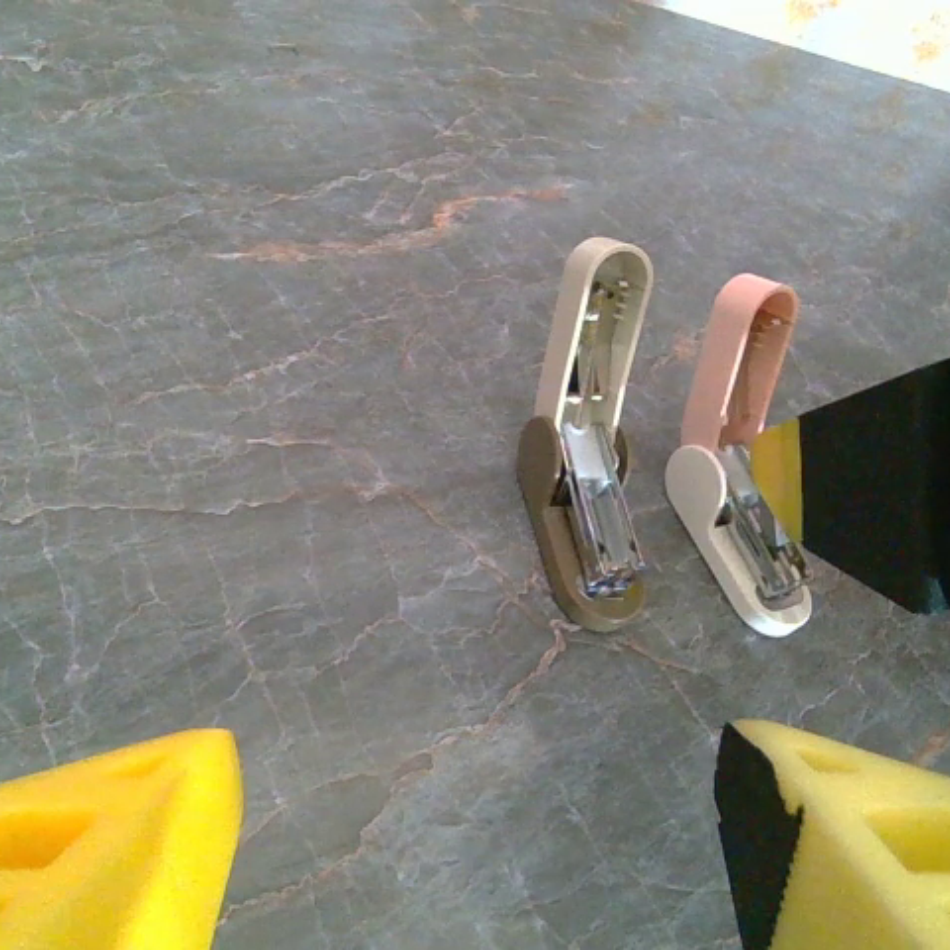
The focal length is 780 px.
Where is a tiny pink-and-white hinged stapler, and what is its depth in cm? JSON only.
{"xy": [747, 549], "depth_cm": 24.9}
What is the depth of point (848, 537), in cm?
19.4
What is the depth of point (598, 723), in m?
0.21
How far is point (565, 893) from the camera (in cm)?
18.1
